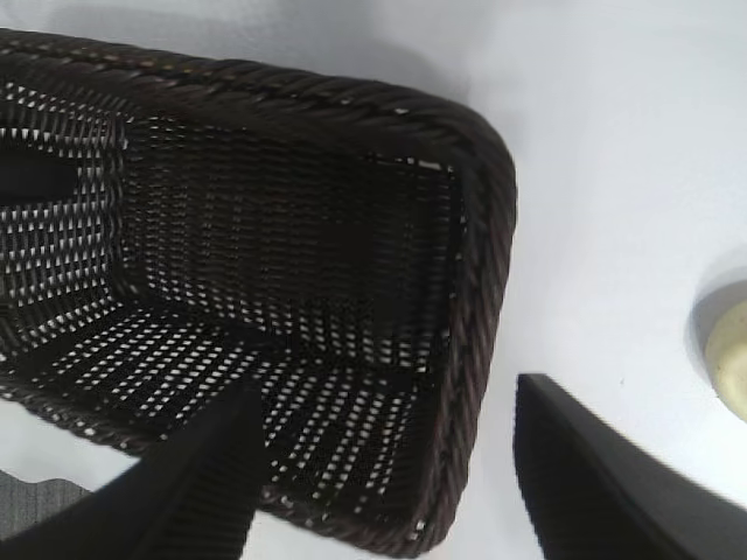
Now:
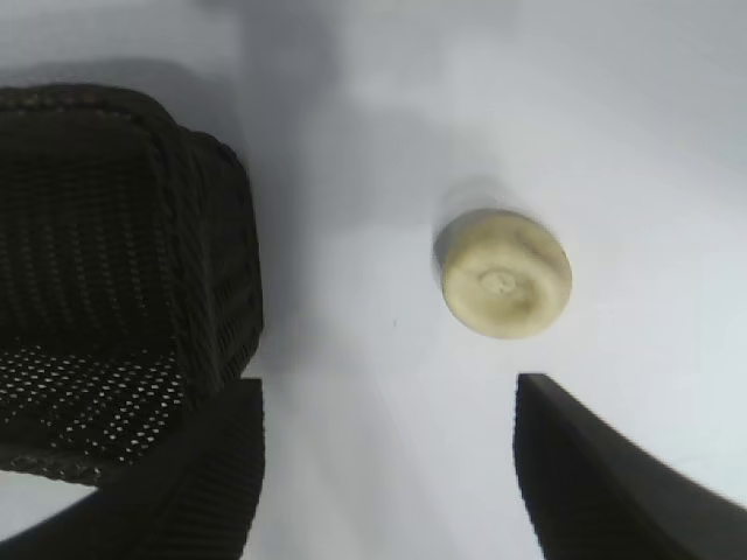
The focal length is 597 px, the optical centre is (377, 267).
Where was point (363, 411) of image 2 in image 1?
hidden
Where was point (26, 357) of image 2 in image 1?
[192, 341]
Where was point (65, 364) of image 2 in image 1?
[236, 359]
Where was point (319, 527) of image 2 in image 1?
out of view
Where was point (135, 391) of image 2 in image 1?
[316, 409]
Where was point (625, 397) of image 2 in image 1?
out of view
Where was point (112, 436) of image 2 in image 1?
[301, 462]
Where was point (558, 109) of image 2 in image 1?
out of view
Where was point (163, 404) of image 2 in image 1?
[350, 433]
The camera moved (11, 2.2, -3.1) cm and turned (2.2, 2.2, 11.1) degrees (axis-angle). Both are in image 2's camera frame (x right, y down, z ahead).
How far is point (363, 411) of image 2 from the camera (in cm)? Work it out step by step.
Same point in image 1: hidden, so can't triangulate
Depth ~ 34.0 cm
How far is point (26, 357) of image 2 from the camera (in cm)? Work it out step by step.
Same point in image 1: (192, 341)
Lens distortion: small
Corrected for the turn = (192, 341) rotated by (-2.2, -2.2, -11.1) degrees = (186, 403)
Disparity in x = 186 - 26 = 160 px
Pixels from centre = 186 - 377 = -191 px
Depth = (focal length * move right - pixels from centre * move ahead) / disparity = (597 * 11 - (-191) * (-3.1)) / 160 = (6567 - 592.1) / 160 = 5974.9 / 160 = 37.3 cm
